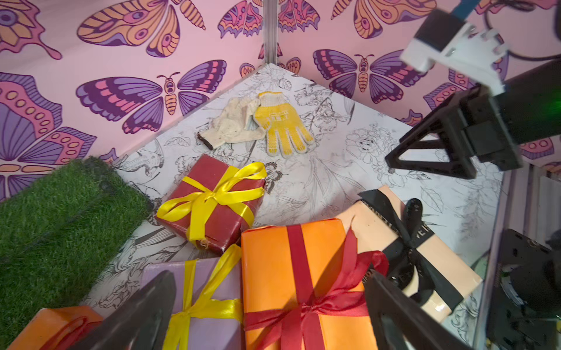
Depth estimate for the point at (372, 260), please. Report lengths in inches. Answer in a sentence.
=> From the lens, the point at (372, 260) is about 9.5 inches away.
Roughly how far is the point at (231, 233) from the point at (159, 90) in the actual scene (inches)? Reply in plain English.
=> Straight-line distance, the point at (231, 233) to the point at (159, 90): 16.1 inches.
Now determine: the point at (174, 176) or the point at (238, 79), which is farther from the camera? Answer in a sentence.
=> Between the point at (238, 79) and the point at (174, 176), the one that lies farther from the camera is the point at (238, 79).
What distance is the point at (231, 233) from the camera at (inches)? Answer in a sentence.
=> In camera coordinates, the point at (231, 233) has a depth of 11.8 inches.
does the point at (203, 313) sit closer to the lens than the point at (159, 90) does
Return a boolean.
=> True
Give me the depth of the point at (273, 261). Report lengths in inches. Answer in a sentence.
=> By my estimate, the point at (273, 261) is 9.6 inches from the camera.
